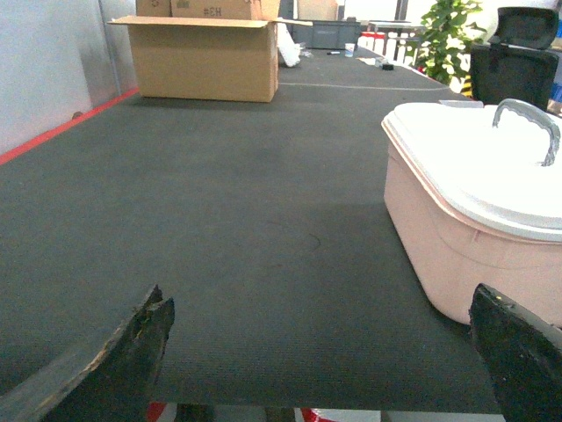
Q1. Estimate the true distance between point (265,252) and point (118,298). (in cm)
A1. 18.4 cm

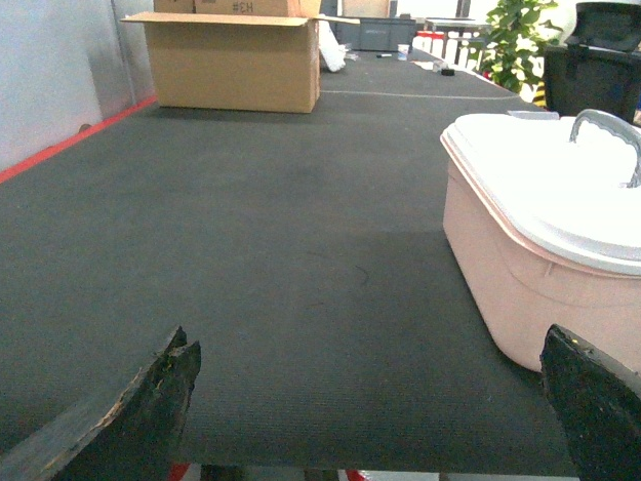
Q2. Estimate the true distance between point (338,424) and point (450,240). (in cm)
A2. 29.6 cm

